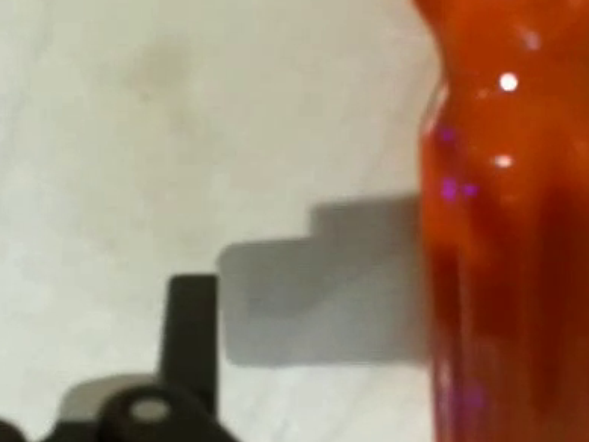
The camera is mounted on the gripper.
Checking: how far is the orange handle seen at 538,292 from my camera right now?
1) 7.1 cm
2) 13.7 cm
2)
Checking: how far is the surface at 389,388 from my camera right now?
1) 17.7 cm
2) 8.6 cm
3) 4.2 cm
1)
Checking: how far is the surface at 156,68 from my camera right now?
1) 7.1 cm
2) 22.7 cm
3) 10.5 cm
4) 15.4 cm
4)
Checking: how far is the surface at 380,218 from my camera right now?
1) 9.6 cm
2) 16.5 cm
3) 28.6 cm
2)
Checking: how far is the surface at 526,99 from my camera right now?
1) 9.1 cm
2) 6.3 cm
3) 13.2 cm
3)
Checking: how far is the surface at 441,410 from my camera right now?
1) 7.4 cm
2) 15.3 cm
2)
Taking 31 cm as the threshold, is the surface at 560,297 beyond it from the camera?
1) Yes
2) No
2)
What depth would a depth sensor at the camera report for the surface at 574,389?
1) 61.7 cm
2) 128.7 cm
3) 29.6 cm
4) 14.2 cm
4)
